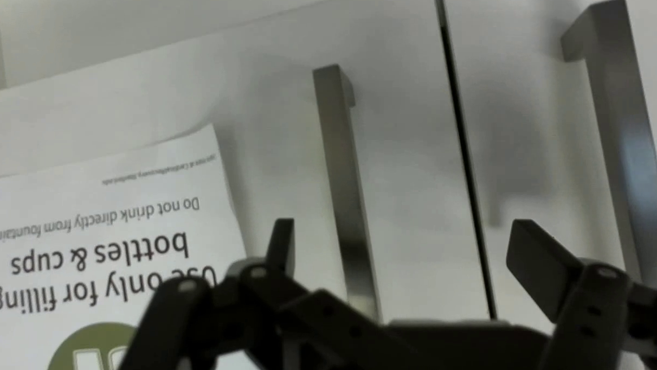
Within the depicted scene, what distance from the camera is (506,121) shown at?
191 mm

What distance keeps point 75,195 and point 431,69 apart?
0.208 meters

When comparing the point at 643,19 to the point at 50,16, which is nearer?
the point at 643,19

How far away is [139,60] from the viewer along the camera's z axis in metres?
0.224

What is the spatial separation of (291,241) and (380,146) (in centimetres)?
8.4

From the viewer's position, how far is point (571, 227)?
18.2 centimetres

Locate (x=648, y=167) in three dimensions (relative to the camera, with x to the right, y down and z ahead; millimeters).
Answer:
(125, -7, 156)

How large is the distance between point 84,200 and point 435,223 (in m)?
0.194

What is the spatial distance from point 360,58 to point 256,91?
0.190 ft

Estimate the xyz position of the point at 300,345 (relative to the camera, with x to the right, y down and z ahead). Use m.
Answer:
(-0.007, 0.038, 0.094)

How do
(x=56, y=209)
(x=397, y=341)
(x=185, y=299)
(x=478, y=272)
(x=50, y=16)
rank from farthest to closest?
1. (x=50, y=16)
2. (x=56, y=209)
3. (x=478, y=272)
4. (x=185, y=299)
5. (x=397, y=341)

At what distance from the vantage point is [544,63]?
190mm

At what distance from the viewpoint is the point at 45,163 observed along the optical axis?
0.234 metres

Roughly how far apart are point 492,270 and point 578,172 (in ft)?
0.194

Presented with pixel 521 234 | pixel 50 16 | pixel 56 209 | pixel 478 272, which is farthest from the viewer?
pixel 50 16

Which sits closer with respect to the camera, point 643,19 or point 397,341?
point 397,341

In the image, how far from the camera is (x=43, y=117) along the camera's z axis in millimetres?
234

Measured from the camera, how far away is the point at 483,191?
0.192m

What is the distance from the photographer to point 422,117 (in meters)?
0.199

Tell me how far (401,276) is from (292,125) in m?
0.095

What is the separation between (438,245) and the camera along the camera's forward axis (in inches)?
7.61

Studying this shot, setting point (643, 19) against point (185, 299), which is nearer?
point (185, 299)

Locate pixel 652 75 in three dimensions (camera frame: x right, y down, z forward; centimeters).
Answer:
(14.2, -4.8, 17.6)
